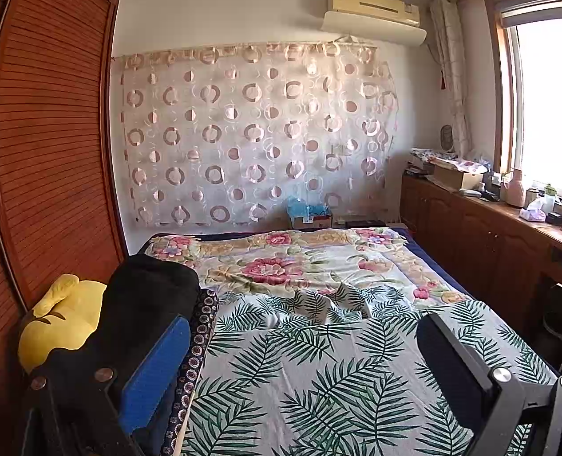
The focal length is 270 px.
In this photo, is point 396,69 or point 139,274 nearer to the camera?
point 139,274

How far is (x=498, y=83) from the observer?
1.28 metres

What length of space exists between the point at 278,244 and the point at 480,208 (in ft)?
3.91

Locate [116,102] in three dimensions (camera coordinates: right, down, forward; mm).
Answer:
(-1274, -973, 1686)

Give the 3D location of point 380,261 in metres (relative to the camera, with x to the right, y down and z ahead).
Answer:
(0.450, 0.151, 1.191)

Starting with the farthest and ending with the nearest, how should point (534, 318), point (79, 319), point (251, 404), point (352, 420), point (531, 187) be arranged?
point (531, 187)
point (534, 318)
point (79, 319)
point (251, 404)
point (352, 420)

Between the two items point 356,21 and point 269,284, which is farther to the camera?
point 356,21

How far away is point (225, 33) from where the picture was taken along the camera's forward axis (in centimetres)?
164.5

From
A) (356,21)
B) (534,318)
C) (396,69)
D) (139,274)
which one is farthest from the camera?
(396,69)

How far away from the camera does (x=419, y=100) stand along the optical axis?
75.71 inches

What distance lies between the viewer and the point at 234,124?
188.0 cm

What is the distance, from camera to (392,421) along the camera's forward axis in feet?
0.81

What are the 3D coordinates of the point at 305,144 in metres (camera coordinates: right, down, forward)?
(0.172, -0.622, 1.983)

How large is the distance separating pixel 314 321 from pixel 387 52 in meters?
2.11

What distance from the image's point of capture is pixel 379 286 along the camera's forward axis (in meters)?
0.97

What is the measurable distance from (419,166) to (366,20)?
3.980ft

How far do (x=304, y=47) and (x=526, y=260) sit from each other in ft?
6.55

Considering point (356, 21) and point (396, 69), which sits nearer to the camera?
point (356, 21)

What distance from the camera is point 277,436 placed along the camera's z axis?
0.25 m

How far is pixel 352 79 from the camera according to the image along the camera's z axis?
6.019 ft

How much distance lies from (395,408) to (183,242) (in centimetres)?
128.7

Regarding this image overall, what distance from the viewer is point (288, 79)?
5.928 feet

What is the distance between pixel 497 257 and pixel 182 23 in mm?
2634
